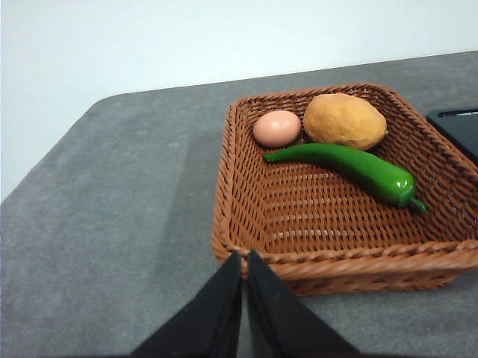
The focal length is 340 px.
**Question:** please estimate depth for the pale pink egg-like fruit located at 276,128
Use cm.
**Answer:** 39.9 cm

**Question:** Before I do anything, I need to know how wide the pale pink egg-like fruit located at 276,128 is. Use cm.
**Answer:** 5.7 cm

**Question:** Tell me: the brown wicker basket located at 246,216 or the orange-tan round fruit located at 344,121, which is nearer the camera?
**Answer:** The brown wicker basket

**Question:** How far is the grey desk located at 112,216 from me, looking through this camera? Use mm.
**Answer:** 352 mm

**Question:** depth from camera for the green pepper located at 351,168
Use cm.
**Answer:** 32.2 cm

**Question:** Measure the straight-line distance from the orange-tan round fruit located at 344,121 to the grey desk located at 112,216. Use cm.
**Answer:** 26.2 cm

